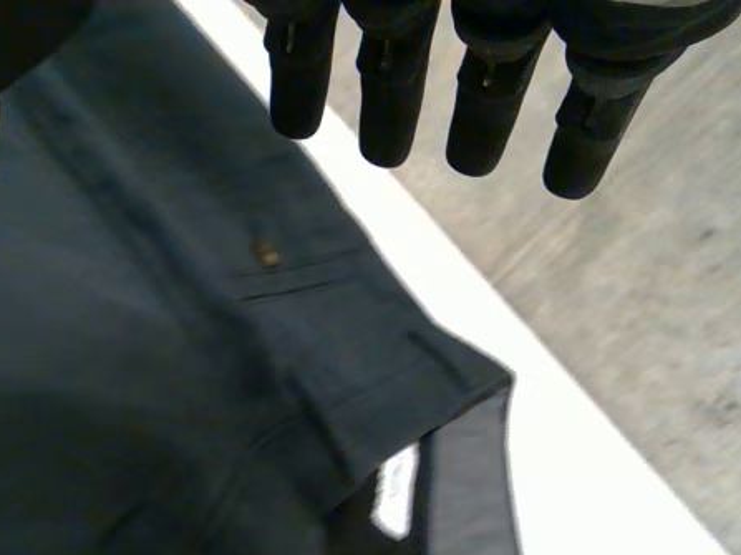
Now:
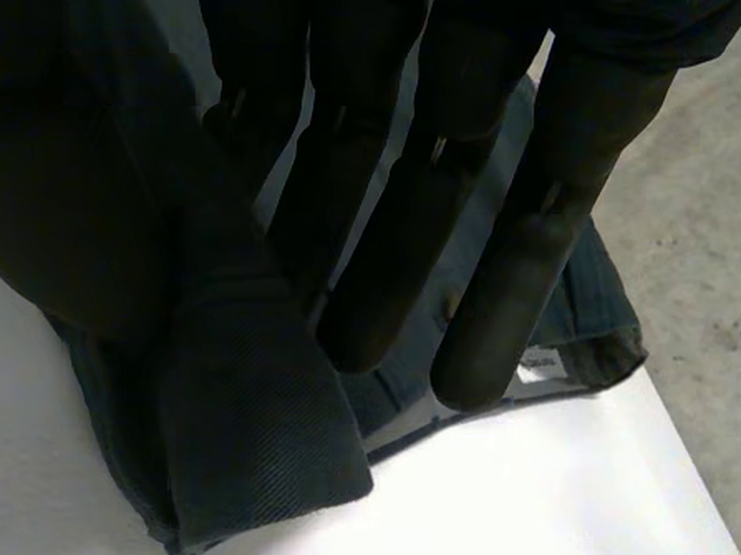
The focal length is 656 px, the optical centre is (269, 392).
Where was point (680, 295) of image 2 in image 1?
[652, 382]
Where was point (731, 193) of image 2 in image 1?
[670, 272]
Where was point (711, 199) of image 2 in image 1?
[653, 282]
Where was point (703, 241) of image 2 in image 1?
[658, 324]
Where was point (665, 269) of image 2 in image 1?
[629, 357]
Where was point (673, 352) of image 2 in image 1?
[663, 440]
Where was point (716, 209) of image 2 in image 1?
[661, 291]
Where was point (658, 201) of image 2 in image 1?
[601, 291]
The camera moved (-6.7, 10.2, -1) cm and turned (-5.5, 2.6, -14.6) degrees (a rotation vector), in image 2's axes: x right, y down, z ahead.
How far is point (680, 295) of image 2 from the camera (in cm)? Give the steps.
Same point in image 1: (652, 382)
Lens distortion: small
Without the rotation = (652, 382) rotated by (5.5, -2.6, 14.6) degrees = (611, 411)
Shift in y = 411 − 295 = 116 px
Pixels from centre = 411 − 392 = 19 px
Depth = (focal length × move down − pixels from centre × move ahead) / shift = (656 × 10.2 − 19 × (-1)) / 116 = (6691.2 − (-19)) / 116 = 6710.2 / 116 = 57.8 cm
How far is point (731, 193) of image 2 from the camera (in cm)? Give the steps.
Same point in image 1: (670, 272)
Lens distortion: too large to triangulate
Depth by eye ≈ 54.2 cm
